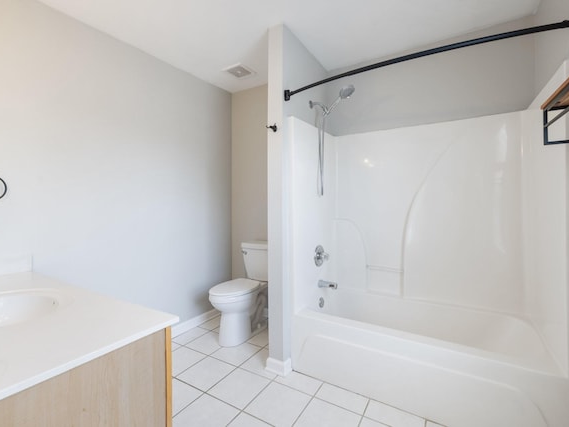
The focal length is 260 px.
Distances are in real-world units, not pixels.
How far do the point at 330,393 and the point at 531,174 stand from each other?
1.87 m

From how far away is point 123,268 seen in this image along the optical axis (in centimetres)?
201

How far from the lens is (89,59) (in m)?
1.81

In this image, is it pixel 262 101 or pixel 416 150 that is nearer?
pixel 416 150

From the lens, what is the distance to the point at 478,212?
5.98 feet

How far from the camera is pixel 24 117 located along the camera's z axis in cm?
154

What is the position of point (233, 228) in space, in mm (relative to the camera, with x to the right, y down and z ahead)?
(-561, 166, 2926)

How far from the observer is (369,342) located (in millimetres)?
1542

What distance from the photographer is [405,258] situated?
2076 millimetres

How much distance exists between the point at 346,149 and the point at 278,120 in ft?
2.62

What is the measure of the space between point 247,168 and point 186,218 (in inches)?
32.2

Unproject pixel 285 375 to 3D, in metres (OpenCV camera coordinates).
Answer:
(0.01, 1.10, 1.79)

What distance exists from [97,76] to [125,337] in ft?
6.20

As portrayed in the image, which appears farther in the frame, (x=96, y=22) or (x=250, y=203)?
(x=250, y=203)

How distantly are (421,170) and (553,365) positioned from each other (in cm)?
135

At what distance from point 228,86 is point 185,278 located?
77.9 inches

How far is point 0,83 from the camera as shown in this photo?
1462 millimetres

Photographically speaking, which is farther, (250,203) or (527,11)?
(250,203)

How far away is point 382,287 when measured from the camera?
218 centimetres

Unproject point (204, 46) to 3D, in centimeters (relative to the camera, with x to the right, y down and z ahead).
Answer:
(-62, -131, 207)

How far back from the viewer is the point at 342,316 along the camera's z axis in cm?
225
